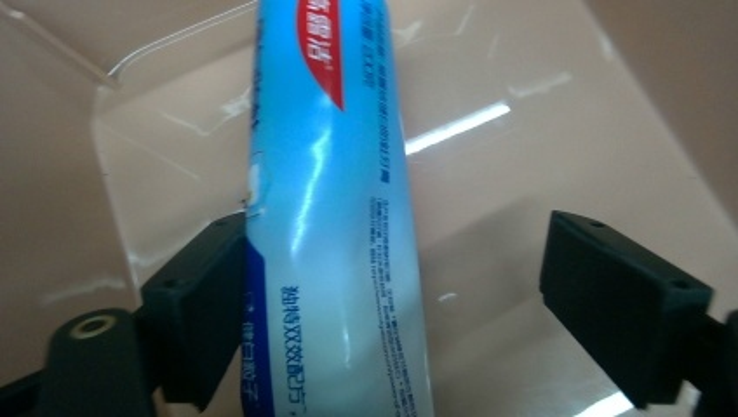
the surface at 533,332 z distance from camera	0.151 m
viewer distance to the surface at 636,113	0.164 m
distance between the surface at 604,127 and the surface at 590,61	0.032 m
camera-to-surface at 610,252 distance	0.086 m
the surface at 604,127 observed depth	0.164 m
